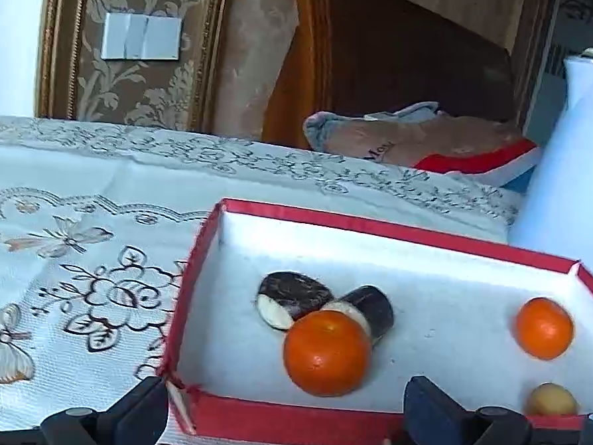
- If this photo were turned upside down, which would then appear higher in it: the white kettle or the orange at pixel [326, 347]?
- the orange
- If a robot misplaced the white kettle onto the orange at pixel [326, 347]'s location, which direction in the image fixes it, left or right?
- right
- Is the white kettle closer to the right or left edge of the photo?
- right
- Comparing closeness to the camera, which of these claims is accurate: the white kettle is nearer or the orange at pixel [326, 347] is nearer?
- the orange is nearer
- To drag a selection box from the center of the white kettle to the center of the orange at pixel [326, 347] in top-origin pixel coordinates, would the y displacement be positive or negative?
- positive
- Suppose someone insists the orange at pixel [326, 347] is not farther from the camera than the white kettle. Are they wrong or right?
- right
